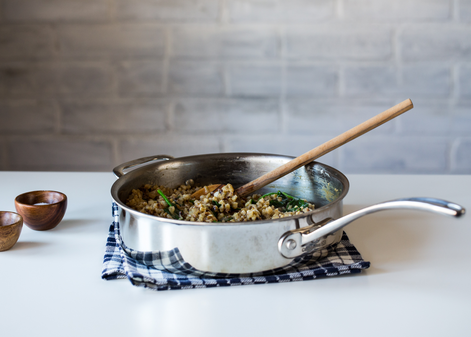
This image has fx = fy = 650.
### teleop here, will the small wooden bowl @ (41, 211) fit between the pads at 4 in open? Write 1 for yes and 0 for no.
1

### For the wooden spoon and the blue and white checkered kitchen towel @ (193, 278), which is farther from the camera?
wooden spoon

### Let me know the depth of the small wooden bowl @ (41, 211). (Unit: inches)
32.3

